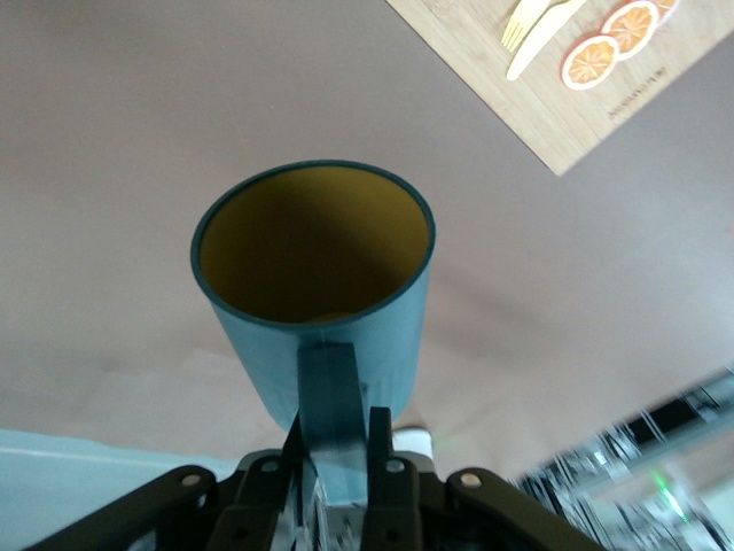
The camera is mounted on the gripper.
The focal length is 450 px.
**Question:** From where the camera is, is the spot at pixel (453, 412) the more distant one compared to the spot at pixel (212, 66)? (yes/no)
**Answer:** Yes

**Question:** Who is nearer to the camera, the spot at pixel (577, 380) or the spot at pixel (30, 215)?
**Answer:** The spot at pixel (30, 215)

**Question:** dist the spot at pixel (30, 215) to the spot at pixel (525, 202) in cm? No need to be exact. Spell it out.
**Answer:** Sixty centimetres

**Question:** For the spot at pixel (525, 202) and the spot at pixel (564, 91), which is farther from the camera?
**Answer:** The spot at pixel (525, 202)

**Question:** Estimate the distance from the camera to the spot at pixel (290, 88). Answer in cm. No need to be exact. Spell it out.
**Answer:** Forty-four centimetres

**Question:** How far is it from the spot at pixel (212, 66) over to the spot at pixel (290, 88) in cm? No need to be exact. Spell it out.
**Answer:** Seven centimetres

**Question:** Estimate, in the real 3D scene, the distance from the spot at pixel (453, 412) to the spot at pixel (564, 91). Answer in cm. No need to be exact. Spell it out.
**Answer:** Seventy-seven centimetres

